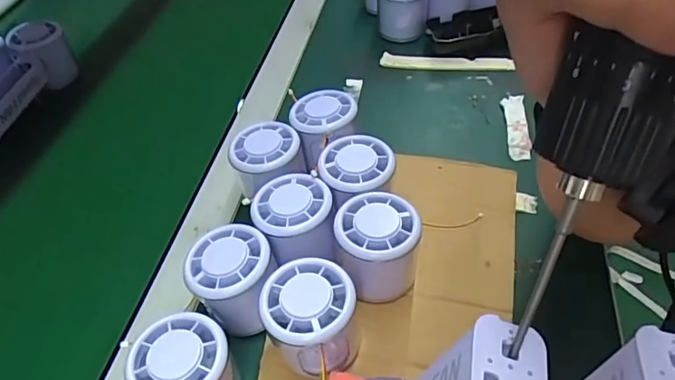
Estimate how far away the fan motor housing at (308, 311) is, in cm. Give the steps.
Opposite edges: (311, 257), (311, 378)
True size ≈ 7.6 cm
Size in pixels = 378 − 257 = 121 px
Focal length ≈ 520 px
Distance from the camera = focal length × true size ÷ size in pixels = 520 × 7.6 ÷ 121 = 32.7 cm
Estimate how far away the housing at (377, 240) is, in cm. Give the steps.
Opposite edges: (377, 191), (377, 303)
True size ≈ 7.8 cm
Size in pixels = 303 − 191 = 112 px
Distance from the camera = focal length × true size ÷ size in pixels = 520 × 7.8 ÷ 112 = 36.2 cm
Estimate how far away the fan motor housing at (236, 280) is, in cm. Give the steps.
Opposite edges: (231, 224), (231, 335)
True size ≈ 7.6 cm
Size in pixels = 335 − 224 = 111 px
Distance from the camera = focal length × true size ÷ size in pixels = 520 × 7.6 ÷ 111 = 35.6 cm
